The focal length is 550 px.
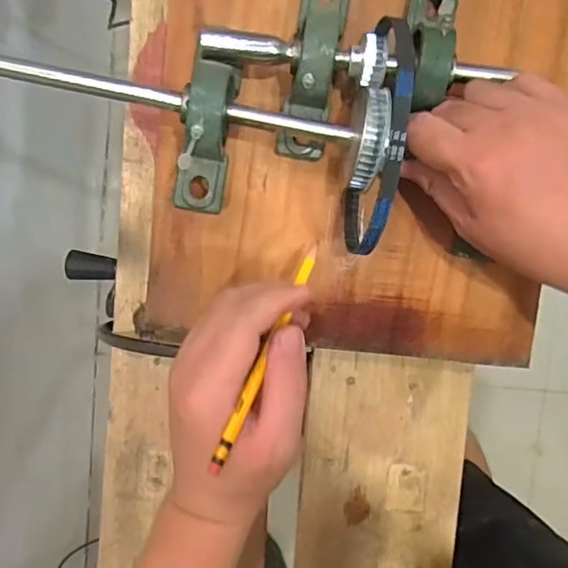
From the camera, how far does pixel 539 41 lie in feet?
1.272

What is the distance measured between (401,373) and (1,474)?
675 millimetres

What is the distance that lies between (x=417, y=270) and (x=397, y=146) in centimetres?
12.3

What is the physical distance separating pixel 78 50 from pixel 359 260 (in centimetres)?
72.6

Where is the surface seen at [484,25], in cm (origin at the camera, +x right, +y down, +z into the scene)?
(14.0, -18.1, 38.7)

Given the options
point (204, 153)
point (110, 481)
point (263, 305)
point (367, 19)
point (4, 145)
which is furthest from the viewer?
point (4, 145)

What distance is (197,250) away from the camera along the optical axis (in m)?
0.402

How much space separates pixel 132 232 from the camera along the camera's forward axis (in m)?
0.427

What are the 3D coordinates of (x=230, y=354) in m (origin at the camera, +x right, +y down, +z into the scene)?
(-0.029, 0.038, 0.296)

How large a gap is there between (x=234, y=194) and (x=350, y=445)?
0.218m

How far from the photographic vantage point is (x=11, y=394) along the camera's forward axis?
841 millimetres

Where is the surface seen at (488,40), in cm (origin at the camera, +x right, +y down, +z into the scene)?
(14.3, -17.0, 38.8)

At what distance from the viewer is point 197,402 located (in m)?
0.299

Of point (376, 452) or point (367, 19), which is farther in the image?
point (376, 452)

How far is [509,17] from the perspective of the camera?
387mm

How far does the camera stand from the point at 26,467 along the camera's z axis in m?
0.903

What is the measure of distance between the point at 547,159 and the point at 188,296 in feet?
0.815

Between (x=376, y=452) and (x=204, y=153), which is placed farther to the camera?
(x=376, y=452)

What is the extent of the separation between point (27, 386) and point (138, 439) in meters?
0.544

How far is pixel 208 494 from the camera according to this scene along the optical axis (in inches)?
12.56

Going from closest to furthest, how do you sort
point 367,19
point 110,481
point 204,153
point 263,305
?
point 263,305, point 204,153, point 367,19, point 110,481

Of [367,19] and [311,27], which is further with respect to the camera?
[367,19]

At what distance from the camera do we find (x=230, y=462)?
0.309 meters
